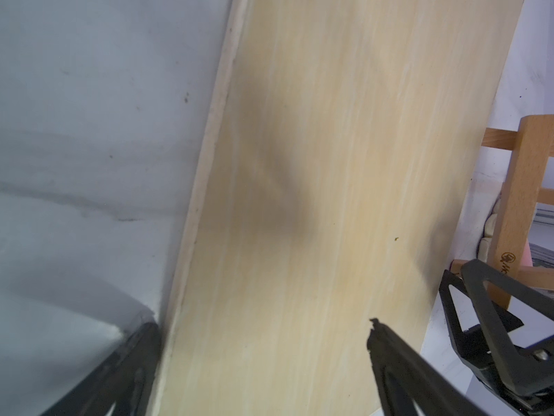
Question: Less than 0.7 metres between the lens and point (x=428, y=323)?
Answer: Yes

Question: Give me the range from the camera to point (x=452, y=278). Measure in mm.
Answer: The camera is 284 millimetres from point (x=452, y=278).

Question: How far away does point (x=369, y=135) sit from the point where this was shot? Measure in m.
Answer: Its depth is about 0.140 metres.

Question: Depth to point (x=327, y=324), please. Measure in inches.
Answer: Roughly 6.1 inches.

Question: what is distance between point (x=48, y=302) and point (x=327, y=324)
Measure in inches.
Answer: Looks like 5.5 inches.

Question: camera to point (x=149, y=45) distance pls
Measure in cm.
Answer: Roughly 7.1 centimetres from the viewpoint.

